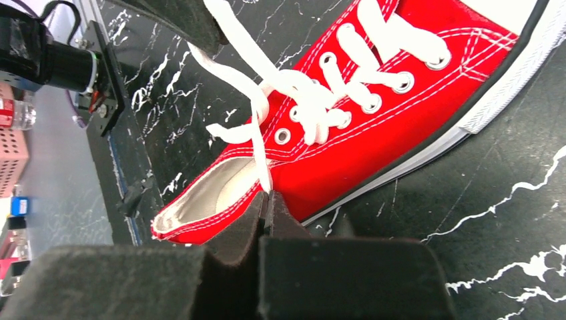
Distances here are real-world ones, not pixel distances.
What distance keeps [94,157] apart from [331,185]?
42.0 cm

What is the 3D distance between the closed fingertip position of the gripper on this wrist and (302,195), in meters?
0.018

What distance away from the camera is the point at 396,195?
16.7 cm

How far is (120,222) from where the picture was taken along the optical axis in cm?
36.6

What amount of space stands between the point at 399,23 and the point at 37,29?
43.2cm

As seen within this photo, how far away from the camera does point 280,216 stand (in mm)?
103

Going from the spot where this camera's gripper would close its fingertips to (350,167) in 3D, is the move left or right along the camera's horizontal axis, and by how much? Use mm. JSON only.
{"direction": "right", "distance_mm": 40}

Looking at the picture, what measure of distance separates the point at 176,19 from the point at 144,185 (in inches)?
10.22

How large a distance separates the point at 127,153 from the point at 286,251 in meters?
0.394

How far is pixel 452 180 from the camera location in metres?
0.151

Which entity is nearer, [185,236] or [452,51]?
[452,51]

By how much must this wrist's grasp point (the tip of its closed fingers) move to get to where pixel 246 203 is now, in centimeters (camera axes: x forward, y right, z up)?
(1.3, -1.3, -0.5)

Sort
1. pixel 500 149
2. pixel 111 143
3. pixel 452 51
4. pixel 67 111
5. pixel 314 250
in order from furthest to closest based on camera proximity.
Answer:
pixel 67 111, pixel 111 143, pixel 500 149, pixel 452 51, pixel 314 250

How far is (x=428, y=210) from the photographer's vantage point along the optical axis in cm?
15.7

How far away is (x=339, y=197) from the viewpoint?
154mm

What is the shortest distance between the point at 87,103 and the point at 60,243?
0.837ft

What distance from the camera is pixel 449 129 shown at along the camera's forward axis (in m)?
0.128

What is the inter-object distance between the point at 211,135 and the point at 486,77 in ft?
0.704

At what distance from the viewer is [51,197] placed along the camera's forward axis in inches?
21.73

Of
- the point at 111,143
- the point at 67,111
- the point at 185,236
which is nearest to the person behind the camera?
the point at 185,236

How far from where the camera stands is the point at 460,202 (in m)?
0.148

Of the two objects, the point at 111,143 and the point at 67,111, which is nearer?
the point at 111,143

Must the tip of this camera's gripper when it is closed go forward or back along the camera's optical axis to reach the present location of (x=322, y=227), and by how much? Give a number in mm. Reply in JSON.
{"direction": "forward", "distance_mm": 46}

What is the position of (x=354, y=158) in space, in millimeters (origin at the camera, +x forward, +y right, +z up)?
(138, 34, 2)

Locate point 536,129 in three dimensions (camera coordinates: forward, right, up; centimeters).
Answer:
(13.2, 11.7, 1.5)

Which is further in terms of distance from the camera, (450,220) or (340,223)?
(340,223)

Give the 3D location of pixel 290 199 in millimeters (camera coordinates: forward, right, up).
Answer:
(154, 3, -20)
